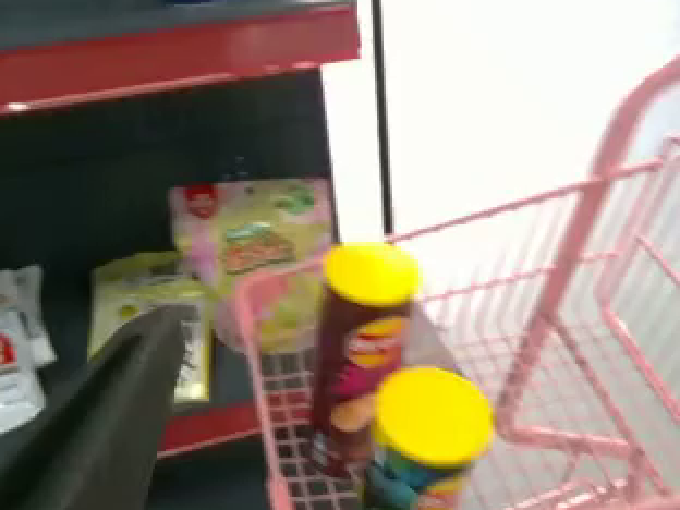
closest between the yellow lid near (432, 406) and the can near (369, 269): yellow lid
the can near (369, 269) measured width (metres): 0.063
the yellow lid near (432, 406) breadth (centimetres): 6.9
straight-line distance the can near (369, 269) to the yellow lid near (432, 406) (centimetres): 13.2
